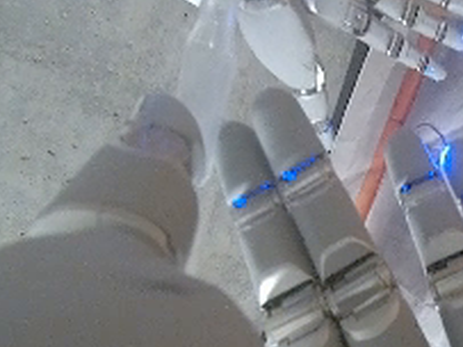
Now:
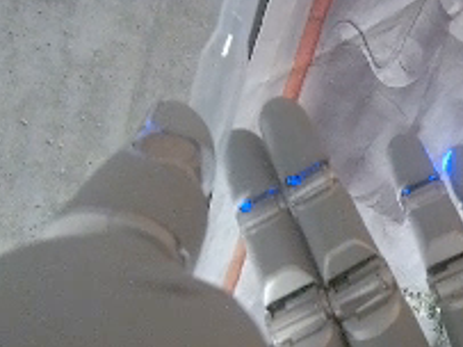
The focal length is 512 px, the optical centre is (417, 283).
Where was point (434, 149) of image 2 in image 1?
out of view
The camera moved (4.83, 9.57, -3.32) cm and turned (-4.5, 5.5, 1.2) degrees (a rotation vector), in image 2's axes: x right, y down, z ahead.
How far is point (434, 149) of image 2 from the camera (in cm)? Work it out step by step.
Same point in image 1: out of view, so can't triangulate
Estimated depth ≈ 77.0 cm
